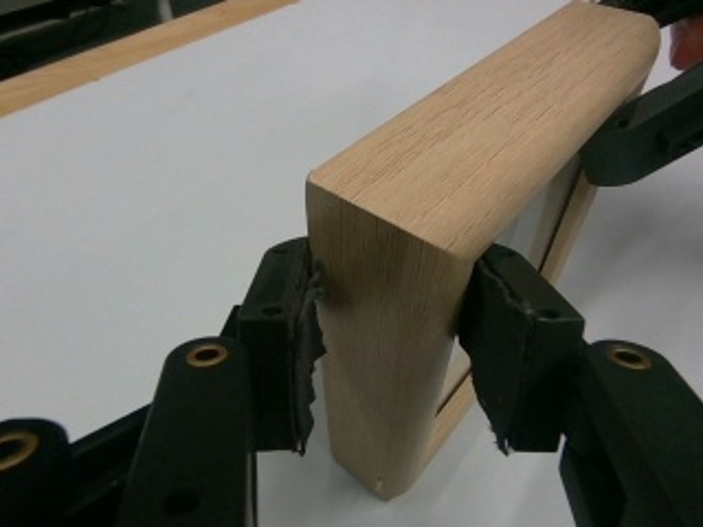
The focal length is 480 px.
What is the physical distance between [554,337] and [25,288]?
0.24m

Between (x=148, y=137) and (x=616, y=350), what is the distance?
30.4cm

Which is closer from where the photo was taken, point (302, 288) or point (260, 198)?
point (302, 288)

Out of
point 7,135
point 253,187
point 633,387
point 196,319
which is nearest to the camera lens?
point 633,387

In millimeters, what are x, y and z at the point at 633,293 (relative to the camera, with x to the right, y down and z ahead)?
(133, 14, 225)

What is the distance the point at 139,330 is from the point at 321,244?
5.90 inches

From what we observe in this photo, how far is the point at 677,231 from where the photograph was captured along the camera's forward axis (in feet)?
0.83

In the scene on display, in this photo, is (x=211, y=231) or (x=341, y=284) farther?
(x=211, y=231)

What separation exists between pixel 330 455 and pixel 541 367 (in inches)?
4.77

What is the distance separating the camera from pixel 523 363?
71mm

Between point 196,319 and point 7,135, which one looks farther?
point 7,135

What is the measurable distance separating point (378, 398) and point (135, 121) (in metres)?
0.28

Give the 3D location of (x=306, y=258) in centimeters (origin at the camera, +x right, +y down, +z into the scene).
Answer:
(-0.9, -0.1, 9.6)

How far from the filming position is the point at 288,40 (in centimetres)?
39.9

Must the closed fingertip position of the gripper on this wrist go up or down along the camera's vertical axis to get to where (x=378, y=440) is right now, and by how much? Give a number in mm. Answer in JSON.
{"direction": "down", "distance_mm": 39}

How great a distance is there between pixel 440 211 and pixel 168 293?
175 mm

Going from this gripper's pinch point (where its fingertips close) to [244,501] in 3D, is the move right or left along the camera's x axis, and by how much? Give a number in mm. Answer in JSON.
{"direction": "left", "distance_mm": 19}

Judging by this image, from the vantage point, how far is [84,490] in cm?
6.1

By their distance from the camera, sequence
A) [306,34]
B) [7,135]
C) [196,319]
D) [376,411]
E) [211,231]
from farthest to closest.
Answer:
[306,34], [7,135], [211,231], [196,319], [376,411]

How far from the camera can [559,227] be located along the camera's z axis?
0.542ft

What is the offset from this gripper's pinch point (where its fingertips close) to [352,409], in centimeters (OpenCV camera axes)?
(-0.8, 3.1, 1.2)

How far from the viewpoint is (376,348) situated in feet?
0.32

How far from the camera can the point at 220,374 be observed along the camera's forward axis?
0.07 m

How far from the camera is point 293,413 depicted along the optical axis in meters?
0.08

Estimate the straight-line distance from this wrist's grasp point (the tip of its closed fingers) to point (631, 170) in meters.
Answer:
0.09

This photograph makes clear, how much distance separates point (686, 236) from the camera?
250mm

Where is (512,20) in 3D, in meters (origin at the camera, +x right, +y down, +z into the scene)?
(0.145, -0.219, 0.429)
